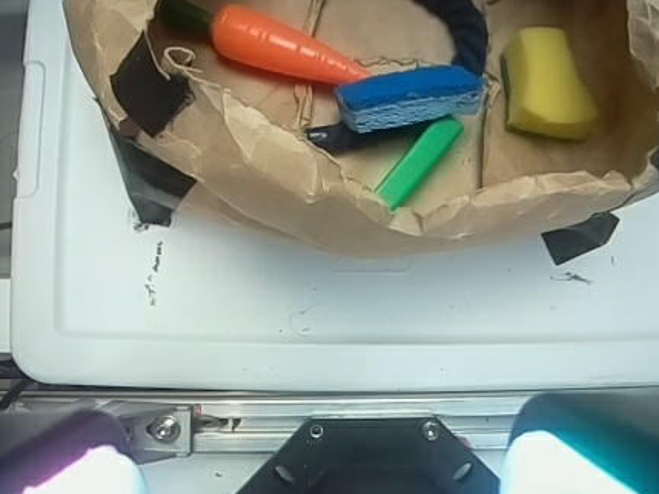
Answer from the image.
How far is the white lid at (360, 310) from me, looking through this camera? Answer in cm.
Answer: 28.3
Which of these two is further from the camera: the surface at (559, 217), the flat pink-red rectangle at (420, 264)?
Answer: no flat pink-red rectangle in this image
Let me know the depth of the surface at (543, 197). Answer in cm.
Answer: 16.7
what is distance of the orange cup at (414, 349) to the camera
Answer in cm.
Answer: can't see any orange cup
Determine the distance from the surface at (395, 365) to the surface at (645, 23). Answer in cm.
Answer: 19.7
